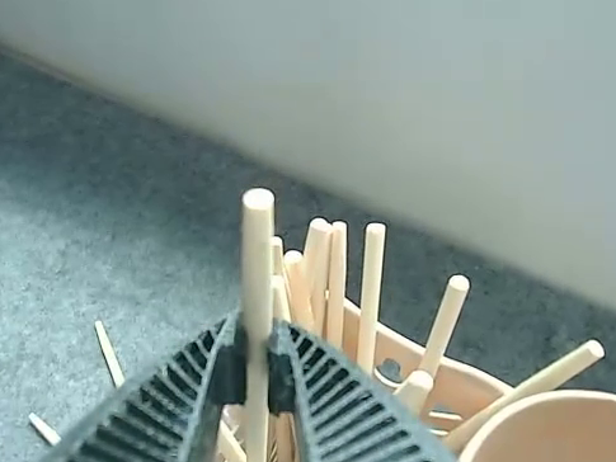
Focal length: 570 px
**Question:** distance from camera to pixel (551, 439)?
a: 16.0 cm b: 8.6 cm
**Answer:** a

**Question:** Range to pixel (41, 112)?
a: 11.0 cm b: 5.3 cm c: 23.0 cm d: 47.8 cm
**Answer:** d

**Question:** In this picture, how far from the camera is pixel (546, 425)?
a: 15.6 cm b: 3.2 cm c: 7.1 cm d: 34.2 cm
**Answer:** a

**Question:** Compute the depth of pixel (19, 400) in camera coordinates.
a: 21.0 cm b: 13.7 cm c: 32.4 cm d: 49.8 cm
**Answer:** c

**Question:** Is pixel (567, 69) set back farther from the camera than pixel (234, 39)?
a: Yes b: No
**Answer:** b

**Question:** Looking at this photo, what's the depth of pixel (308, 310)?
a: 17.6 cm b: 6.3 cm c: 10.5 cm
**Answer:** a

**Question:** Say how far pixel (234, 39) is from pixel (19, 400).
a: 17.5 cm b: 39.1 cm c: 26.2 cm d: 11.7 cm
**Answer:** c

